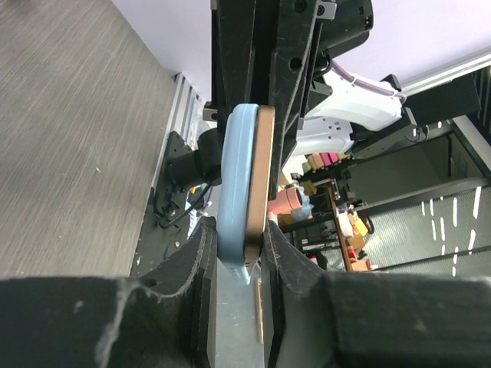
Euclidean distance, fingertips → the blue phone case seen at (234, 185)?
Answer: 0.026m in a straight line.
